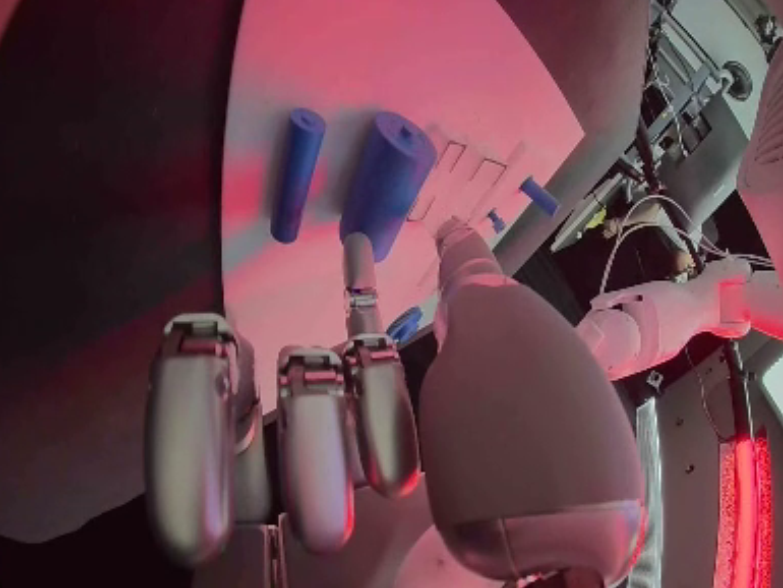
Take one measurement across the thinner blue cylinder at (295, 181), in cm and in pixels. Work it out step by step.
Real span ≈ 4.8 cm
Endpoints: (284, 243), (309, 111)
Span in the image = sqrt((309 - 284)^2 + (243 - 111)^2) = 134 px
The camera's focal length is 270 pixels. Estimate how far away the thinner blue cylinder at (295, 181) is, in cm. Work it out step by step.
Depth = focal length * real span / span in the image = 270 * 4.8 / 134 = 9.7 cm
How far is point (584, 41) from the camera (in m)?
0.15
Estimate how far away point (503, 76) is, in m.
0.14
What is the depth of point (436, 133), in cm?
14.3
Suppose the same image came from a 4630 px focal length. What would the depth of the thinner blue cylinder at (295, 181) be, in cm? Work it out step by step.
Depth = focal length * real span / span in the image = 4630 * 4.8 / 134 = 165.9 cm
